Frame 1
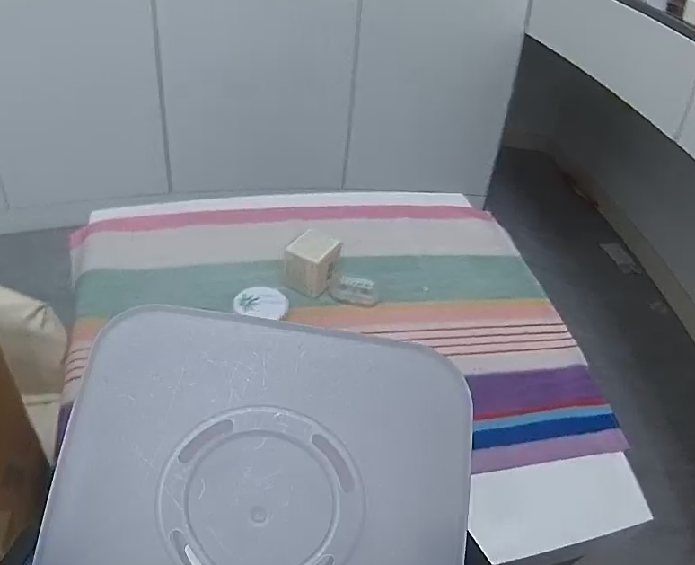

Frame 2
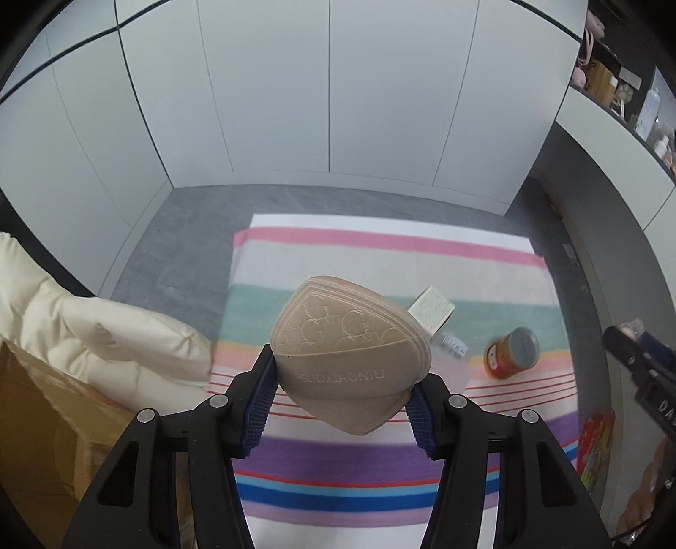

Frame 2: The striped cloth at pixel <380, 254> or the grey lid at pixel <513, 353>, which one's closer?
grey lid

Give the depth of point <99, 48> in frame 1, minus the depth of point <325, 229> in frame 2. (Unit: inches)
28.4

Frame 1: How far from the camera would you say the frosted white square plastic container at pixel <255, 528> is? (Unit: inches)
3.5

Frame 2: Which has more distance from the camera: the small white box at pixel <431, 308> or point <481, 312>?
point <481, 312>

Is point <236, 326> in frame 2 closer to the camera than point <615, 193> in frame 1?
yes

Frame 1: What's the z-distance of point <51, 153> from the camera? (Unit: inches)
49.9

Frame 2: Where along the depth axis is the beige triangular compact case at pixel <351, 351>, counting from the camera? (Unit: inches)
3.5

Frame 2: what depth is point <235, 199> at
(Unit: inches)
43.9

